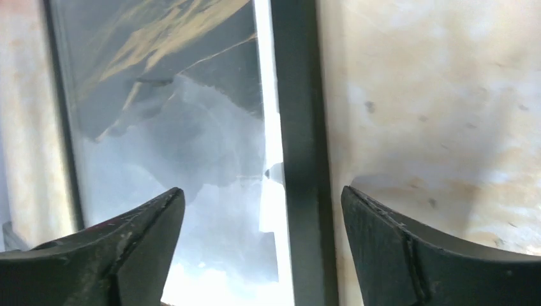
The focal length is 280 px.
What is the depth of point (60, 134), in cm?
38.1
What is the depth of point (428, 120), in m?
0.13
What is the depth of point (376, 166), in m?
0.14
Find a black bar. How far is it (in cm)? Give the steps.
Location: (307, 175)
Endpoints: (284, 154), (327, 151)
Size in pixels = √((327 − 284)² + (154 − 151)²) = 43 px
True size ≈ 2.6 cm
Depth = focal length × true size / size in pixels = 280 × 2.6 / 43 = 16.9 cm
